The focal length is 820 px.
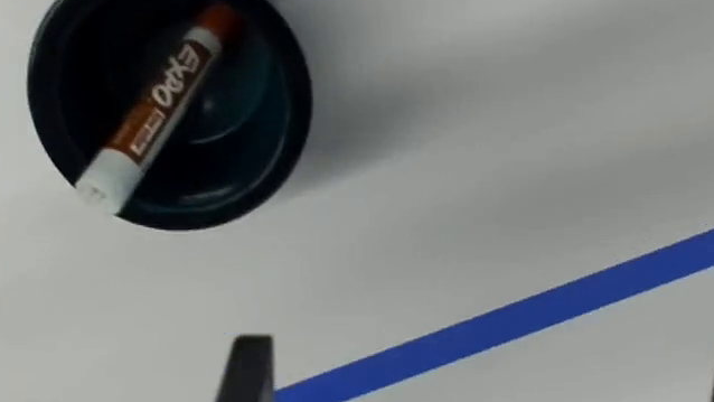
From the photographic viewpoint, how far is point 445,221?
1.454 ft

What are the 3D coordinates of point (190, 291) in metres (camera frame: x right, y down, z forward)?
(-0.089, 0.049, 0.436)

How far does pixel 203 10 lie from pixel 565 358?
0.947 ft

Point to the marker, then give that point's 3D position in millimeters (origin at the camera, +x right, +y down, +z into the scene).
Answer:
(160, 104), at (-76, -37, 321)

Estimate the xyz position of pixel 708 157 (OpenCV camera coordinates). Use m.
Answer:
(0.190, -0.023, 0.453)

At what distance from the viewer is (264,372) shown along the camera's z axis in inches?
5.51

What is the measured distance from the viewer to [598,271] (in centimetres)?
46.9

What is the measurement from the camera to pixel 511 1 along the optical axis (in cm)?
40.8

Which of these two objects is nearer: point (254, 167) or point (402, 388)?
point (254, 167)

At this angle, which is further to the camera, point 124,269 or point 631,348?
point 631,348

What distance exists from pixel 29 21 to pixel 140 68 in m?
0.056

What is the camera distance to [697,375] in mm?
507

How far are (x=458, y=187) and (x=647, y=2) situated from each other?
128 millimetres

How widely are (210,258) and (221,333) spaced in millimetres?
46

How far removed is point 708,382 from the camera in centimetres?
51.1

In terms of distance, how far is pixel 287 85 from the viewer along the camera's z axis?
311mm

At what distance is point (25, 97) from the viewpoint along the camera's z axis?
0.390 metres

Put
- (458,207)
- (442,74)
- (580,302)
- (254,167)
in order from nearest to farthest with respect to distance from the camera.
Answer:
(254,167)
(442,74)
(458,207)
(580,302)
